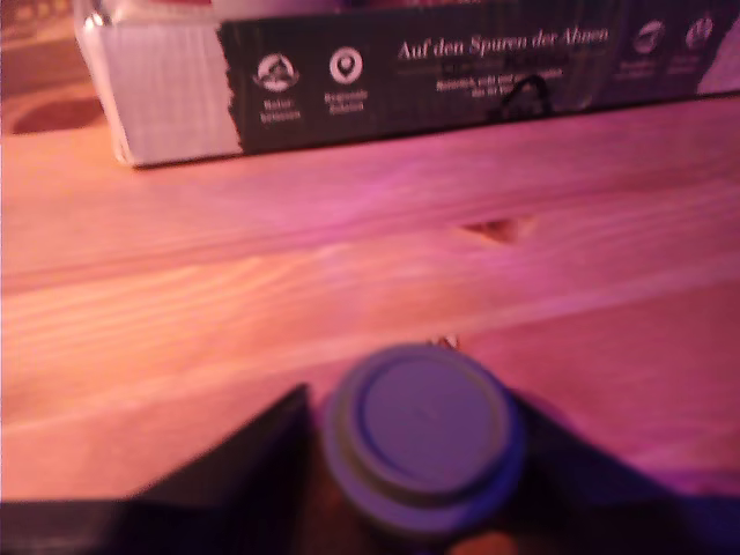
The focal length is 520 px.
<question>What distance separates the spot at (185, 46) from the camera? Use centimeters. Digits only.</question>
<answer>17.9</answer>
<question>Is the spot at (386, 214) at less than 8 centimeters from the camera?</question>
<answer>Nope</answer>
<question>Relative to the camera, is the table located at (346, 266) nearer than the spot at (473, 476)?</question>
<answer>Nope</answer>
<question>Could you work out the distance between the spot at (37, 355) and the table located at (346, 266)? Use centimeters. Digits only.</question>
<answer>9.4</answer>
